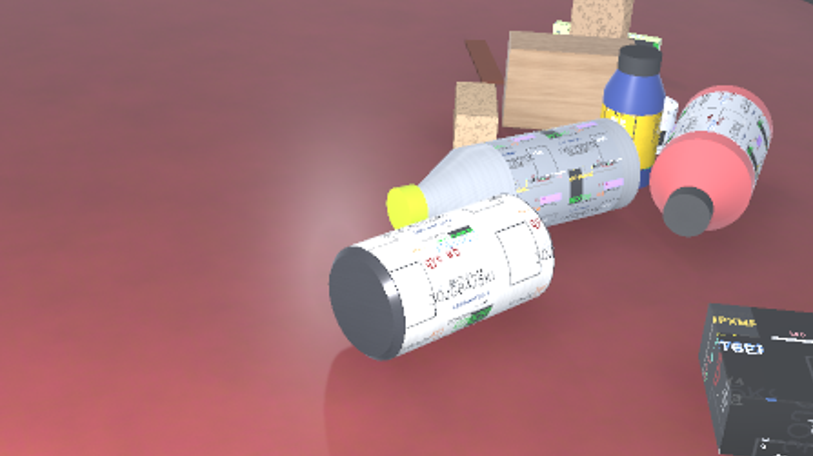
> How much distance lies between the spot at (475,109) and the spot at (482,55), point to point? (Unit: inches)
8 inches
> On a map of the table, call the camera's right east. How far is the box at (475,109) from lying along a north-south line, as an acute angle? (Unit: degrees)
1°
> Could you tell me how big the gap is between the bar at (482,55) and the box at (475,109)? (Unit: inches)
3 inches
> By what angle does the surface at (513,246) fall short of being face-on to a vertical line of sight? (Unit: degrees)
50°
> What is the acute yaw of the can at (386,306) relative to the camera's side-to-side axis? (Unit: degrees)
40°
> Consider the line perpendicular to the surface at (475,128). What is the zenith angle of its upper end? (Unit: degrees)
90°
